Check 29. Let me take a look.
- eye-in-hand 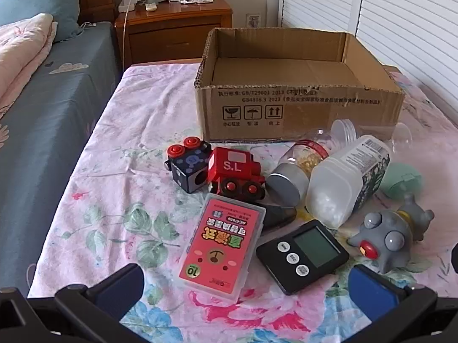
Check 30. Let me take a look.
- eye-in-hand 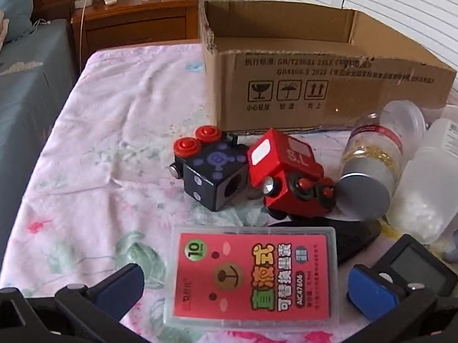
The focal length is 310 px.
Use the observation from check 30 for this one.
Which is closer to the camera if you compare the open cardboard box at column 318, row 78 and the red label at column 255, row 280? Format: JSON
{"result": "red label"}
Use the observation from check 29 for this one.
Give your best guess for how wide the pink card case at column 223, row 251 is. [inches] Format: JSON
{"result_in": 2.0}
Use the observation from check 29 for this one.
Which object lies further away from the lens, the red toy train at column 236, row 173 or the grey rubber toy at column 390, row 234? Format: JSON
{"result": "red toy train"}
